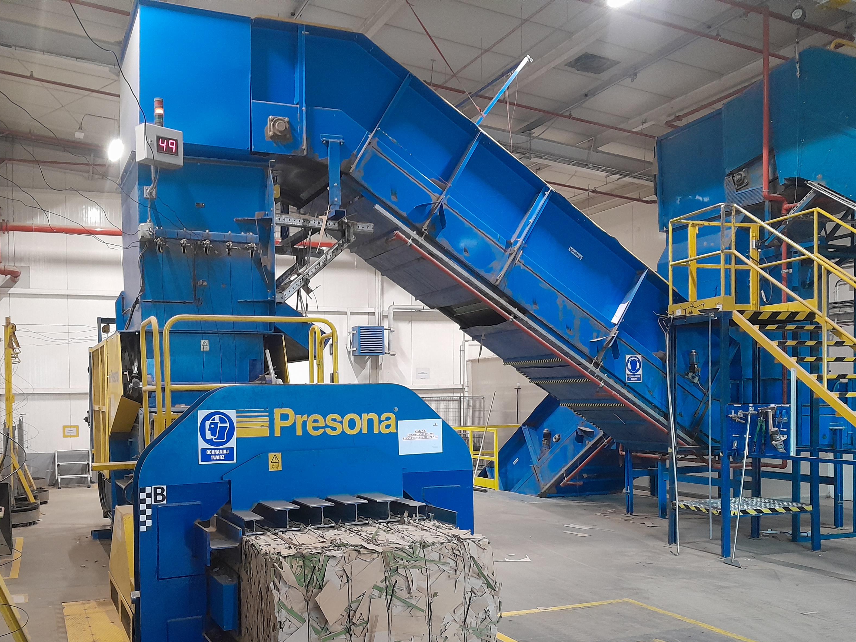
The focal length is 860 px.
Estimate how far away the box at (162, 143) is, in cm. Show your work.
Edges: (135, 145), (182, 145)
True size: about 39.5 cm
Size in pixels = 182 - 135 = 47 px
Distance from the camera = focal length * true size / size in pixels = 860 * 39.5 / 47 = 722.8 cm
